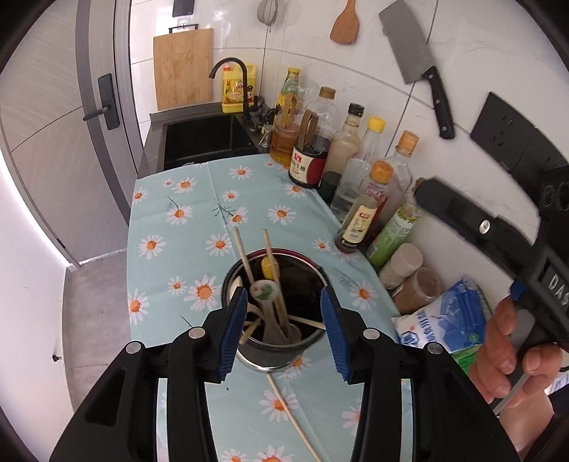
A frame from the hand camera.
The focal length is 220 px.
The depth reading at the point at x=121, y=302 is 110.3 centimetres.
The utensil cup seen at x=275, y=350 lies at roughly 16.7 centimetres from the camera.
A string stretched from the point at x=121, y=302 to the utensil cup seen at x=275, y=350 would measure 146.6 centimetres.
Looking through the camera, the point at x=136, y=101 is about 67.2 centimetres away.
